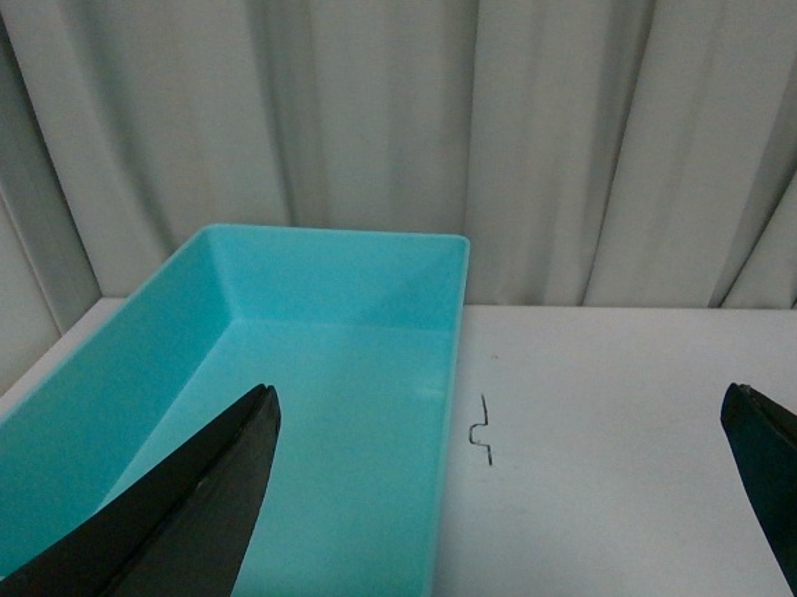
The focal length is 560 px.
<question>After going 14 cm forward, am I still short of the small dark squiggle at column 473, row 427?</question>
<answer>yes</answer>
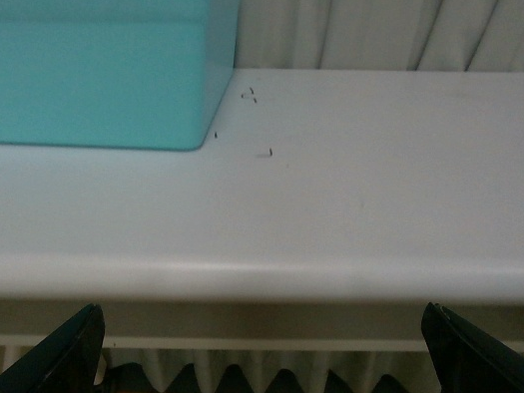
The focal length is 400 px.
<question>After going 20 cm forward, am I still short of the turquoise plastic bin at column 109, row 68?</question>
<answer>yes</answer>
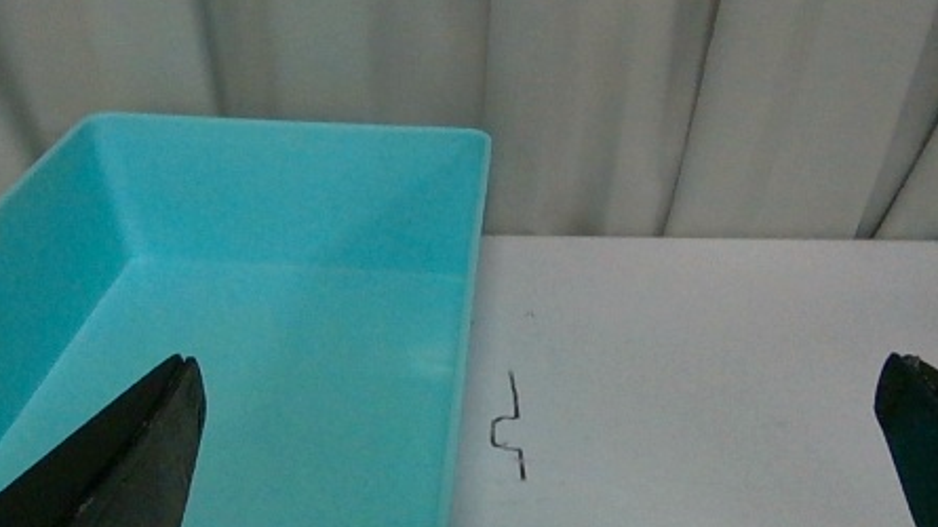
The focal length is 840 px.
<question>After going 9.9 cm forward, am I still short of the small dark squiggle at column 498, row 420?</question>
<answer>yes</answer>
